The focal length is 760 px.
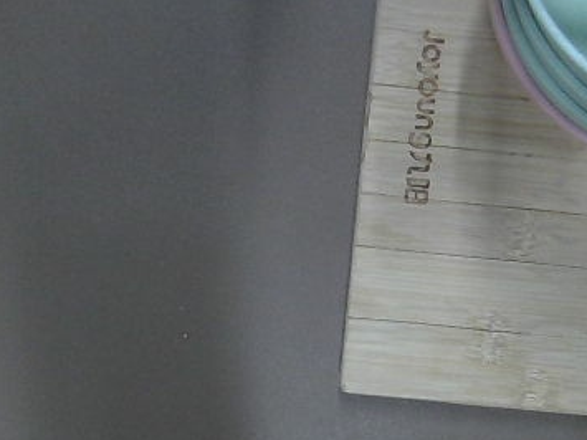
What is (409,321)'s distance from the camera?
12.74 inches

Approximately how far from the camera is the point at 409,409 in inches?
13.28

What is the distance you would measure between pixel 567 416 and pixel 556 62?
0.177m

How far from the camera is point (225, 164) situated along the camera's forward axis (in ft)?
1.116

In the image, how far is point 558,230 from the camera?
0.319 m

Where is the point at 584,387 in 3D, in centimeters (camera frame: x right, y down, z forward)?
(12.6, 7.2, 32.0)

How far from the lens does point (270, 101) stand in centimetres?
33.9

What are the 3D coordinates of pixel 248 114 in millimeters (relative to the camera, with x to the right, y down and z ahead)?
(-19, -45, 339)

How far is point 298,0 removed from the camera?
0.338 meters

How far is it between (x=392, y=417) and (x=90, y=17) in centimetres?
21.9

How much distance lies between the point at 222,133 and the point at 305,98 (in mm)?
39

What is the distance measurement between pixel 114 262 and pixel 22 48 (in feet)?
0.326

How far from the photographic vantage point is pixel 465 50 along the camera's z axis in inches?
12.56

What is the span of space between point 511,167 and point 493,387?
9.4 centimetres

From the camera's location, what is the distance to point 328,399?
1.113 ft

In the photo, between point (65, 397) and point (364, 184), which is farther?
point (65, 397)

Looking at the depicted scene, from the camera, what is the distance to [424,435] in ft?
1.106

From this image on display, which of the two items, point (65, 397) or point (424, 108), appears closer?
point (424, 108)

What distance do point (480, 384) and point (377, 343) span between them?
0.158 feet

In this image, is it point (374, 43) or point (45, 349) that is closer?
point (374, 43)

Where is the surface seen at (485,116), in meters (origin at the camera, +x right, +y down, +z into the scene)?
(0.080, -0.043, 0.319)
